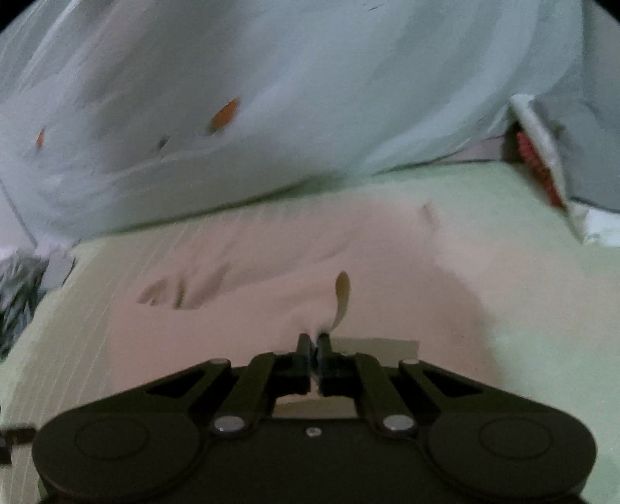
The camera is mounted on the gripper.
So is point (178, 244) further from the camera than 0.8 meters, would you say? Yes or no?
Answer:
no
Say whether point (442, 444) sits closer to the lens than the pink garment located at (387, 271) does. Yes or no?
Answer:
yes
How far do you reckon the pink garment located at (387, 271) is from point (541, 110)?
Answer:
0.427 meters
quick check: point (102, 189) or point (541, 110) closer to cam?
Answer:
point (541, 110)
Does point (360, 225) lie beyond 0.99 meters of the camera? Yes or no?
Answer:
no
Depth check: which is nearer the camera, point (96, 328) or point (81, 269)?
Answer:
point (96, 328)
